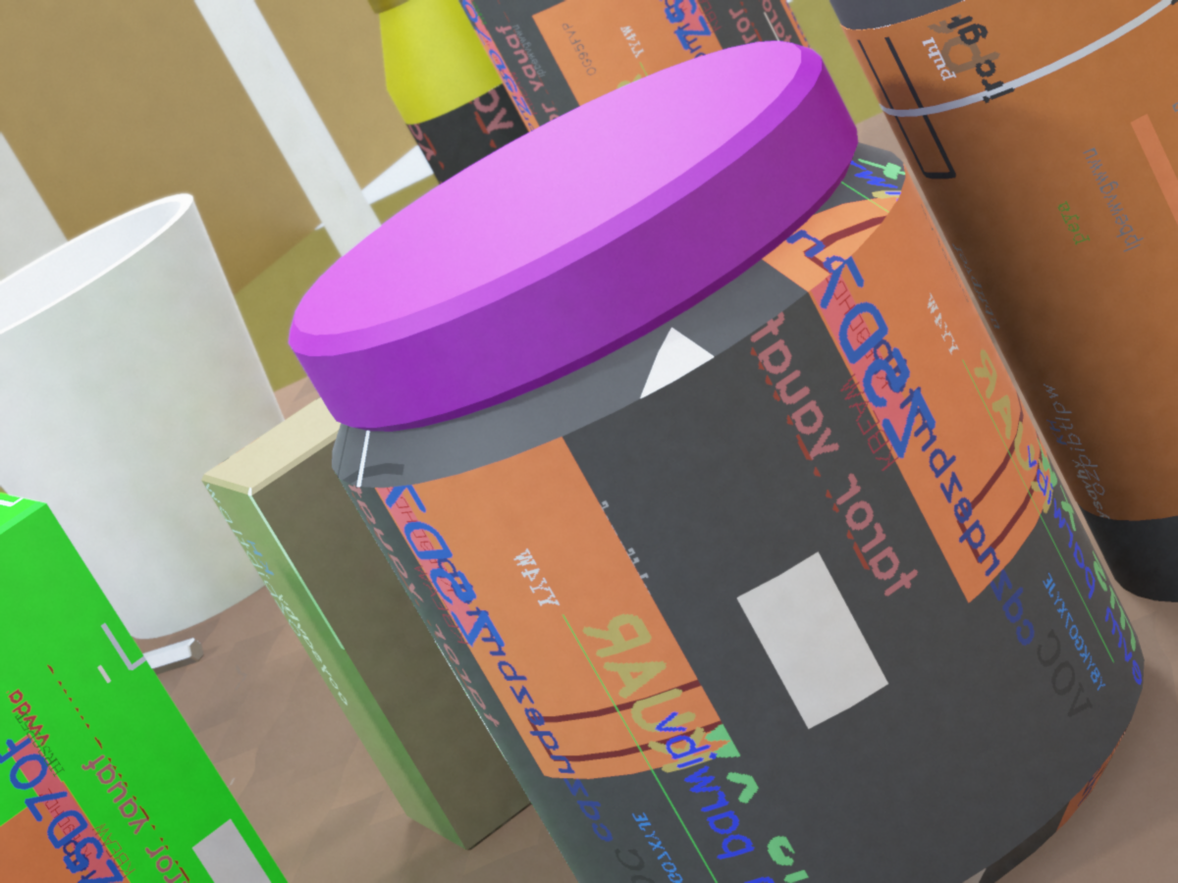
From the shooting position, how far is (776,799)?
0.325m

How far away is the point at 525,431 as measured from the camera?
0.312 metres

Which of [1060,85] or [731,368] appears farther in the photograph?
[1060,85]

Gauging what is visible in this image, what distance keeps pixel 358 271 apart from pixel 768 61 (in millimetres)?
63

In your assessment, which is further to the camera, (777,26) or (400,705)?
(777,26)

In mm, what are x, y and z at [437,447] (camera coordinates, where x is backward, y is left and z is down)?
(-320, 19, 1)

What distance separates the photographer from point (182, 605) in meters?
0.614

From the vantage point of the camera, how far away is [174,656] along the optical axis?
59.0 cm

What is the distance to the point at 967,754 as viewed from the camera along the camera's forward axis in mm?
327

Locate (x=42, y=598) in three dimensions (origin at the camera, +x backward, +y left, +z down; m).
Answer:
(-0.375, 0.081, 0.023)

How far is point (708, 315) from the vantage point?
1.018ft

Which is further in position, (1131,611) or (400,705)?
(400,705)

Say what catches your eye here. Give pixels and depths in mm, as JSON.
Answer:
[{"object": "cup", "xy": [134, 410], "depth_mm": 592}]

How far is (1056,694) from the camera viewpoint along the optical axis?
1.097 ft

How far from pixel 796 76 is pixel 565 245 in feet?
0.139

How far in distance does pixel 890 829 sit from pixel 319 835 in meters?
0.165

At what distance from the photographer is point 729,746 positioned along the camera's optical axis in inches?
12.72

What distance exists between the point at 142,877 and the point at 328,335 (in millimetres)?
104
